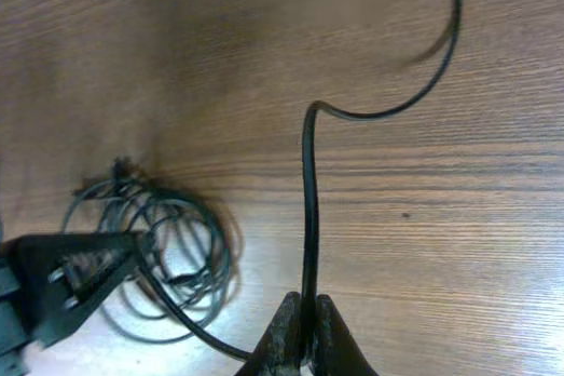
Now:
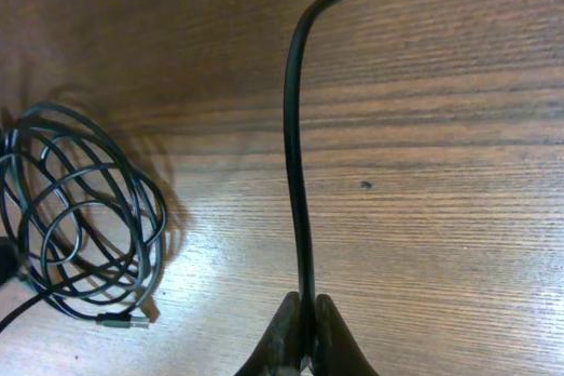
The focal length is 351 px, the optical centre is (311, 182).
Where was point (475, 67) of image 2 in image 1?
[482, 139]
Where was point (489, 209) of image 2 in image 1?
[493, 233]
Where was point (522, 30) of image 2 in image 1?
[511, 118]
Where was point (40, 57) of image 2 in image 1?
[155, 115]
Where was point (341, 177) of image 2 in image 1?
[387, 210]
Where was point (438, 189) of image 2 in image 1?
[457, 219]
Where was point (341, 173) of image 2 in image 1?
[387, 207]
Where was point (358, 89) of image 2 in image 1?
[402, 149]
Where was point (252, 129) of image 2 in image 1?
[322, 174]
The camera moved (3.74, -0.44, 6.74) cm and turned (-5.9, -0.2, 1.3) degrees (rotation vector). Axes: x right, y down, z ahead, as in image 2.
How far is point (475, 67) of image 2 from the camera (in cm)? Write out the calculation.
Match in image 1: (482, 139)
Lens distortion: small
Corrected for the turn = (482, 139) rotated by (5.9, 0.2, -1.3) degrees = (485, 98)
Parallax in y = 98 - 67 = 31 px
Pixels from centre = 98 - 182 = -84 px
Depth = (focal length × move down - pixels from centre × move ahead) / parallax = (351 × (-0.44) - (-84) × 6.74) / 31 = (-154.44 - (-566.16)) / 31 = 411.72 / 31 = 13.3 cm
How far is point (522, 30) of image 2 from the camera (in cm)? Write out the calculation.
Match in image 1: (511, 118)
Lens distortion: small
Corrected for the turn = (511, 118) rotated by (5.9, 0.2, -1.3) degrees = (516, 75)
Parallax in y = 75 - 30 = 45 px
Pixels from centre = 75 - 182 = -107 px
Depth = (focal length × move down - pixels from centre × move ahead) / parallax = (351 × (-0.44) - (-107) × 6.74) / 45 = (-154.44 - (-721.18)) / 45 = 566.74 / 45 = 12.6 cm
